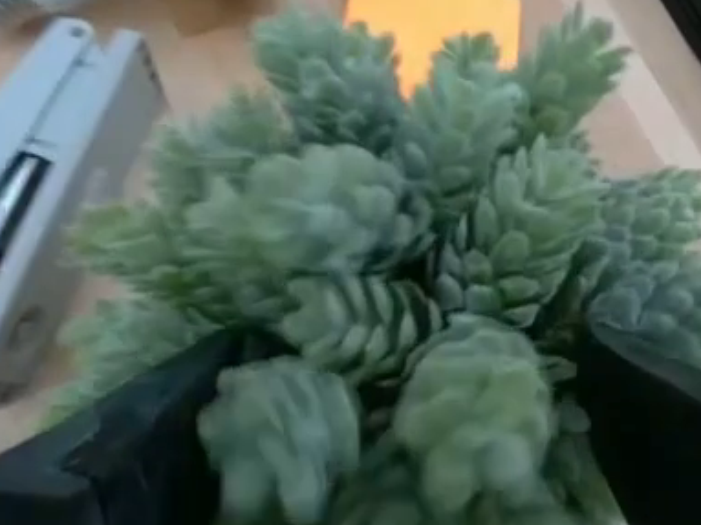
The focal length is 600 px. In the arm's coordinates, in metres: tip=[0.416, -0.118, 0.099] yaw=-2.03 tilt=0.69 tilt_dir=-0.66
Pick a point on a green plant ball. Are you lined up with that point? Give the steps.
Green plant ball: pixel (410, 300)
Spot straight below the gripper: (415, 364)
Offset right in the picture ≈ -0.004 m
Offset up in the picture ≈ 0.009 m
Picture right, in the arm's axes = (cos(yaw), sin(yaw)) = (cos(-2.03), sin(-2.03)) = (-0.443, -0.896)
Picture up, in the arm's axes = (-sin(yaw), cos(yaw)) = (0.896, -0.443)
Move = offset right × picture right + offset up × picture up = -0.004 × (-0.443, -0.896) + 0.009 × (0.896, -0.443) = (0.010, 0.000) m
Target = tip + move = (0.416, -0.118) + (0.010, 0.000) = (0.426, -0.118) m
Distance to move = √(0.010² + 0.000²) = 0.010 m
Lined up (within 0.02 m)? 0.010 < 0.02, so yes
